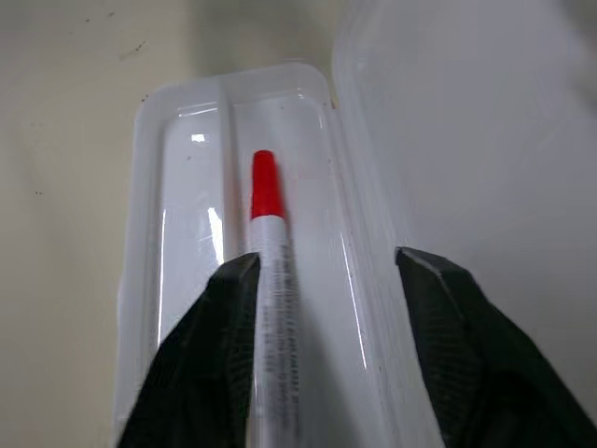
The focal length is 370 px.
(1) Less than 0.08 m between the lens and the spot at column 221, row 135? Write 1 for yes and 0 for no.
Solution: 0
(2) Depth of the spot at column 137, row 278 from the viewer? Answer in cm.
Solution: 14.1 cm
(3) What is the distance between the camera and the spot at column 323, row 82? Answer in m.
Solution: 0.171 m
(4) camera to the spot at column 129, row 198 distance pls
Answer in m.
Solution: 0.157 m
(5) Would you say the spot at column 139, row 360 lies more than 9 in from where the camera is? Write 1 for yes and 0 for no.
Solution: 0
